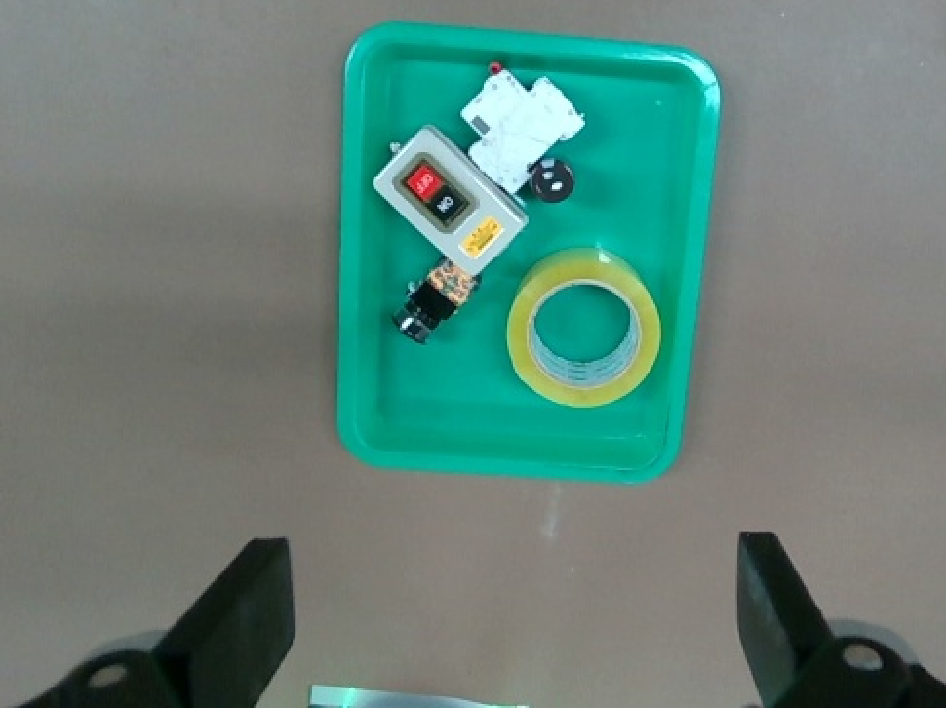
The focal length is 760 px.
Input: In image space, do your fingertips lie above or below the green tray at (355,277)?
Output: below
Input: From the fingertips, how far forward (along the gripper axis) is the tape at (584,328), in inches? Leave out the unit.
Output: 17.0
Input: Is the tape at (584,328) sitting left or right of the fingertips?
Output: right
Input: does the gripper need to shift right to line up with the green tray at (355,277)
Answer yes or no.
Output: no
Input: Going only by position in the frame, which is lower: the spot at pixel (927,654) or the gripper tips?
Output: the spot at pixel (927,654)
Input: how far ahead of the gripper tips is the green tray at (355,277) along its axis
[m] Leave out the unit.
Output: 0.389
